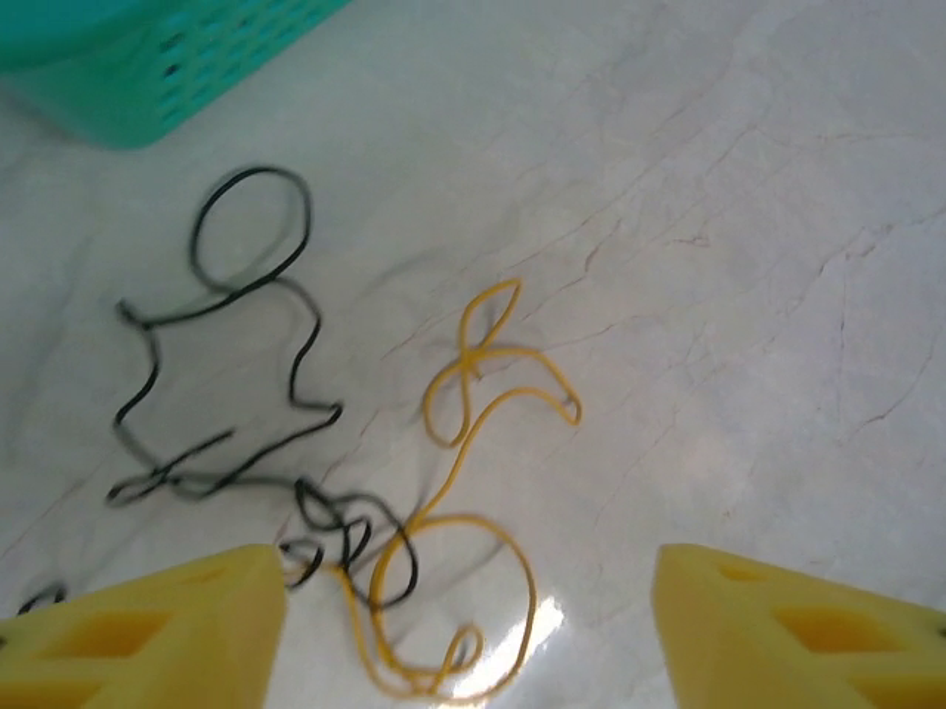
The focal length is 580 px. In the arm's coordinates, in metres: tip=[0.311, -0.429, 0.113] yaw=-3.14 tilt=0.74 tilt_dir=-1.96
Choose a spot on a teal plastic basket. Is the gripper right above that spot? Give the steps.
Teal plastic basket: pixel (136, 65)
Spot straight below the gripper: (371, 534)
Gap right in the image ≈ -0.062 m
Gap up in the image ≈ 0.096 m
Image right, in the arm's axes = (cos(yaw), sin(yaw)) = (cos(-3.14), sin(-3.14)) = (-1.000, -0.002)
Image up, in the arm's axes = (-sin(yaw), cos(yaw)) = (0.002, -1.000)
Move = gap right · image right + gap up · image up = -0.062 · (-1.000, -0.002) + 0.096 · (0.002, -1.000) = (0.062, -0.096) m
Target = tip + move = (0.311, -0.429) + (0.062, -0.096) = (0.373, -0.525) m
Length of the move = √(0.062² + (-0.096)²) = 0.114 m
Lined up (within 0.02 m)? 0.114 ≥ 0.02, so no
